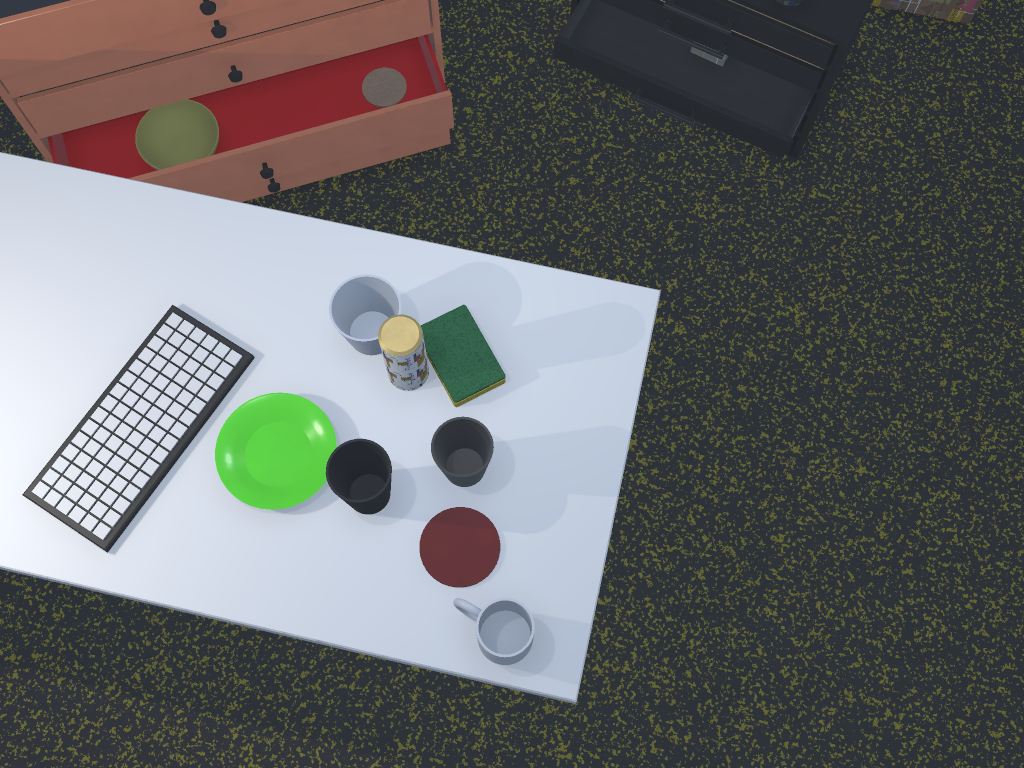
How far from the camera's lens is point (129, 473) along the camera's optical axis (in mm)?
1507

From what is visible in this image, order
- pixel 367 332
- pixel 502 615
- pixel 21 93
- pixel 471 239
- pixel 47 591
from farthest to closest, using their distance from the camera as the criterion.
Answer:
pixel 471 239
pixel 47 591
pixel 21 93
pixel 367 332
pixel 502 615

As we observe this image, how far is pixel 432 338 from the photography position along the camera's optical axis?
155.9 cm

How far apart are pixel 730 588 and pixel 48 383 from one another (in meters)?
1.375

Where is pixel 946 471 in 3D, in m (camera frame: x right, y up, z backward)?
(0.879, -0.177, -2.473)

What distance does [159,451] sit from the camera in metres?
1.517

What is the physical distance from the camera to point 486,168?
269.6 centimetres

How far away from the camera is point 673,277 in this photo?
102.81 inches

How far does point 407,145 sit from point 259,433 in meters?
1.254

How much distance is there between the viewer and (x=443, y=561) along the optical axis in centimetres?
148.6

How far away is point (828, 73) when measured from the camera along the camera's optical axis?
7.876ft

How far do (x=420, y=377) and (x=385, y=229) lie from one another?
117.3 cm

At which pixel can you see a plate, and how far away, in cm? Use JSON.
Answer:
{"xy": [275, 450], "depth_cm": 153.1}

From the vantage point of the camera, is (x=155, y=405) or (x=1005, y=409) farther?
(x=1005, y=409)

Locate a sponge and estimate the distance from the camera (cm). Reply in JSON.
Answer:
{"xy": [461, 356], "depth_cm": 155.1}

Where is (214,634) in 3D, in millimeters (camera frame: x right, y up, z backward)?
(-575, -484, -2361)

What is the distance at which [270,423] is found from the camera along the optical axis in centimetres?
154.3

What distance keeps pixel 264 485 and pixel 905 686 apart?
1.411 meters

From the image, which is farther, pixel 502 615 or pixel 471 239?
pixel 471 239
